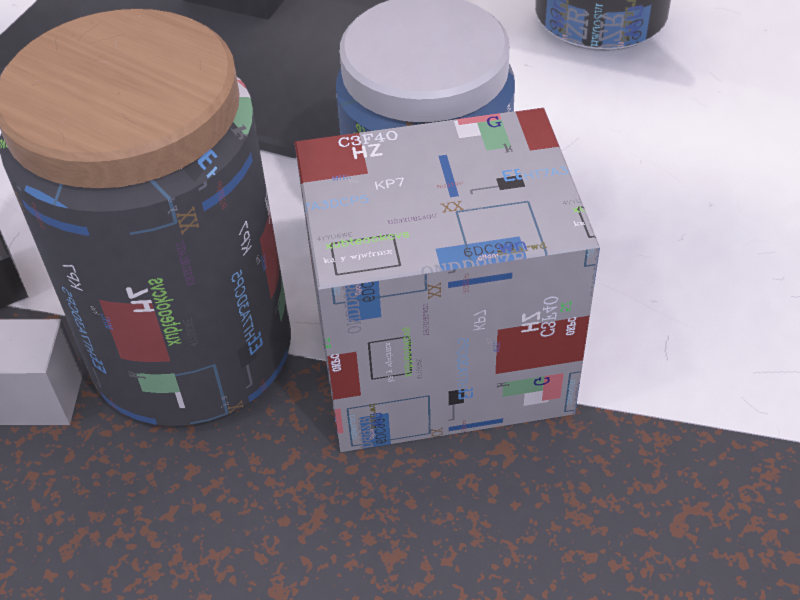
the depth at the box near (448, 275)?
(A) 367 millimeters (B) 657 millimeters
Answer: A
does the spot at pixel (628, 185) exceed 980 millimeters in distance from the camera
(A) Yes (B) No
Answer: B
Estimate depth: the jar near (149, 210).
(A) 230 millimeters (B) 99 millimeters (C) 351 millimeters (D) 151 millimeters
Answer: C
